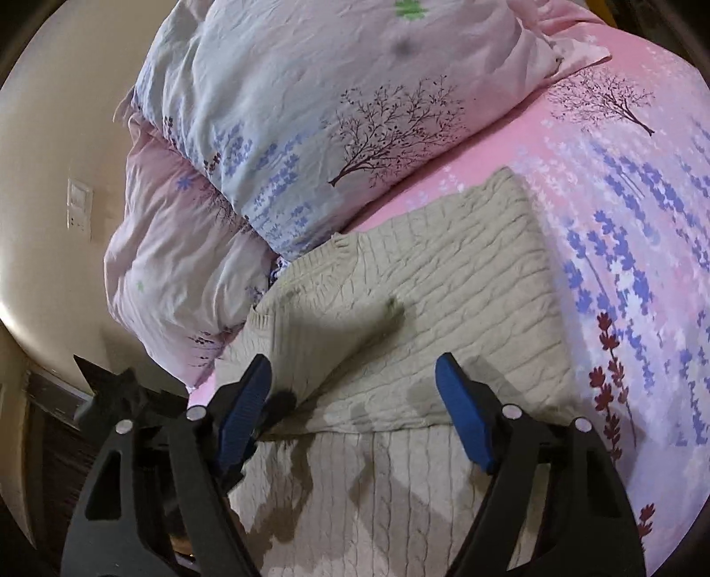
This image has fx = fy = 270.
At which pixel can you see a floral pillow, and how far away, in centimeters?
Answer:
[311, 111], 19.0cm
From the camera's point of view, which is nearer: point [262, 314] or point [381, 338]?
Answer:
Point [381, 338]
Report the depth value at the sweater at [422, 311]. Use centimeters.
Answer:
16.4cm
